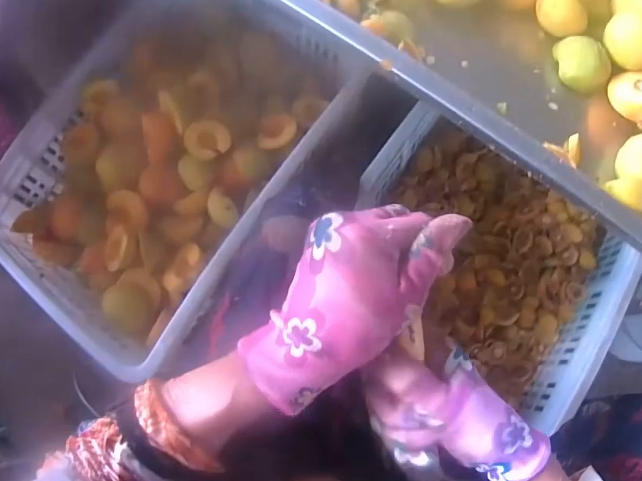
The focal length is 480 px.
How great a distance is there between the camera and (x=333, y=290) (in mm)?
258

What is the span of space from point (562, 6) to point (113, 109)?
23.76 inches

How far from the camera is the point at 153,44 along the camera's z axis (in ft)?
2.170

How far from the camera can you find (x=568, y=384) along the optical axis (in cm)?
50.3

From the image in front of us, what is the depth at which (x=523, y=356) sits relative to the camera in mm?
614

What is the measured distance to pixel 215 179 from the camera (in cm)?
64.9

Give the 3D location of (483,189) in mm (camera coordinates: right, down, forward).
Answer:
(247, -76, 696)

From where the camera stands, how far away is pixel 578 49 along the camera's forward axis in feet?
1.318

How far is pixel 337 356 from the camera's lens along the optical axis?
0.855 feet

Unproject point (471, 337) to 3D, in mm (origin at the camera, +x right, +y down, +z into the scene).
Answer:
(202, 138, 630)

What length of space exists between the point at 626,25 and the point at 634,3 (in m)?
0.031

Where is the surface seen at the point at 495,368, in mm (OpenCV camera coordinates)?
(232, 183, 614)

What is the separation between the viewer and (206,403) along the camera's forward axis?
27.2cm

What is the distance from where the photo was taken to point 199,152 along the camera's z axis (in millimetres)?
616

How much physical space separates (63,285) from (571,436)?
0.670 meters

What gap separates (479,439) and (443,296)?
1.236ft
